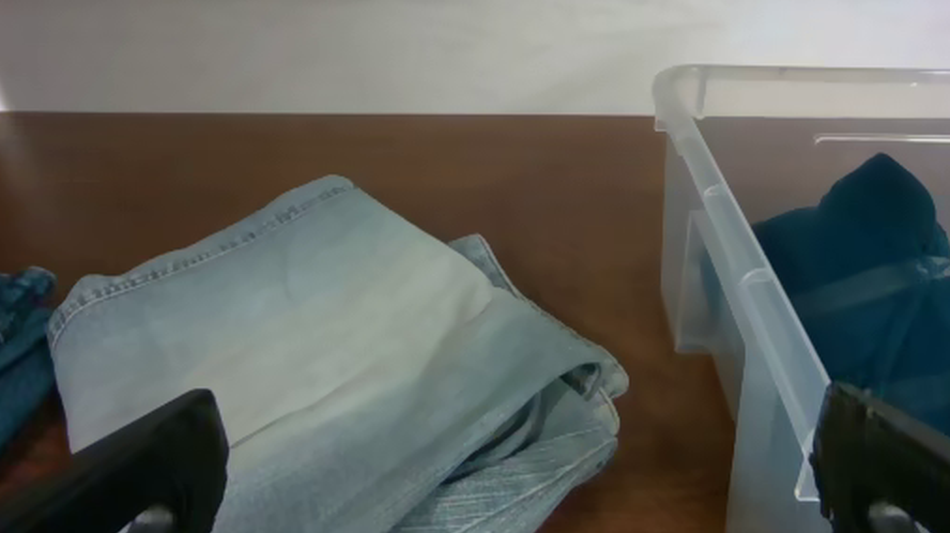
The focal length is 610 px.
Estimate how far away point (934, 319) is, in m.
0.246
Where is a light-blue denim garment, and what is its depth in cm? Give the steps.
Pixel: (413, 396)
Endpoints: (55, 360), (609, 356)
Size in pixels = √((609 − 55)² + (360 − 356)²) = 554 px
Physical size ≈ 25.5 cm
Distance from the camera = focal length × physical size ÷ size in pixels = 610 × 25.5 ÷ 554 = 28.1 cm
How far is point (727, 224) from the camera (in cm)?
21.6
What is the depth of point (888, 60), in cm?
58.8
